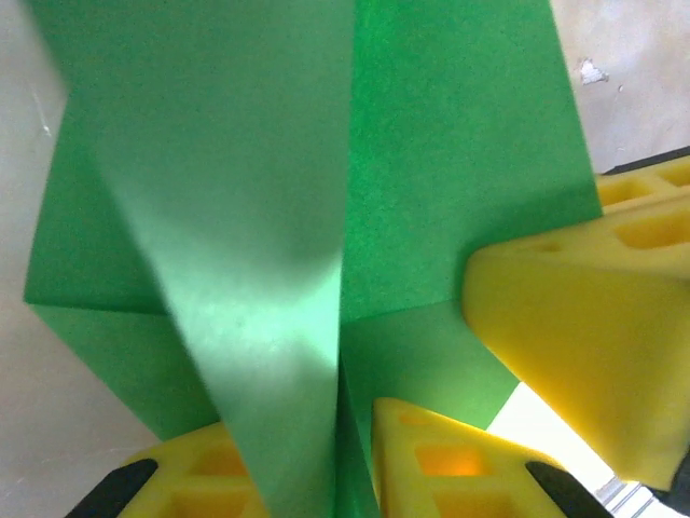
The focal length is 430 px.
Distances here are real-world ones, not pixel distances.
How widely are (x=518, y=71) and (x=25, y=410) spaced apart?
0.311ft

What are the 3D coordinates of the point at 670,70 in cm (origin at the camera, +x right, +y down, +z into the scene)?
(9.8, -5.6, 12.3)

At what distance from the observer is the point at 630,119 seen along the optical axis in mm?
121

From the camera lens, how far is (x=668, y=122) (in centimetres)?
13.2

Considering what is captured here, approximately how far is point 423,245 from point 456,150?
0.059ft

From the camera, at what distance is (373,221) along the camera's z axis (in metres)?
0.075

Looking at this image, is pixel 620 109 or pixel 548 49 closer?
pixel 548 49

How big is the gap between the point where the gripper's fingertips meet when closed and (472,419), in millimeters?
30

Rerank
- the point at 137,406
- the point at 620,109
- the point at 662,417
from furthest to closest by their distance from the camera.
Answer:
1. the point at 620,109
2. the point at 137,406
3. the point at 662,417

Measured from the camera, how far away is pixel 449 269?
8.1cm

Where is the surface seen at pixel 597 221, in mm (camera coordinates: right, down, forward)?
(45, -7, 74)

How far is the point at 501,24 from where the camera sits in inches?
2.44

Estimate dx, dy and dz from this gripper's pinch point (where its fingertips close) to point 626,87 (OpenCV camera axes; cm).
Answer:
(8.0, -8.3, 2.3)

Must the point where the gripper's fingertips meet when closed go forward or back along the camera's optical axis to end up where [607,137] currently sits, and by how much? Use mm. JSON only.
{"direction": "forward", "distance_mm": 25}

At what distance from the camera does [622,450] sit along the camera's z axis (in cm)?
5.8

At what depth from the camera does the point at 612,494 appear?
0.219 meters

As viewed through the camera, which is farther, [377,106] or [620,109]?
[620,109]

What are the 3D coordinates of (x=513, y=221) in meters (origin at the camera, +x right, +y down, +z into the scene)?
(0.031, -0.007, 0.076)

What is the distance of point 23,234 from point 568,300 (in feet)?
0.257

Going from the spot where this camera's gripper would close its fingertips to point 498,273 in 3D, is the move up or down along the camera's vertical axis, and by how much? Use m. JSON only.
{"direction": "up", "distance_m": 0.032}

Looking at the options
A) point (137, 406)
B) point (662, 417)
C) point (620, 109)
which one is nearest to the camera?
point (662, 417)

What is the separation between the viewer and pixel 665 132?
13.3cm

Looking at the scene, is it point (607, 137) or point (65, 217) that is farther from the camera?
point (607, 137)

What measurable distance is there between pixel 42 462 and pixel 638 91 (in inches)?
6.55

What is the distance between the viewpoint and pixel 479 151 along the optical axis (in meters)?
0.069
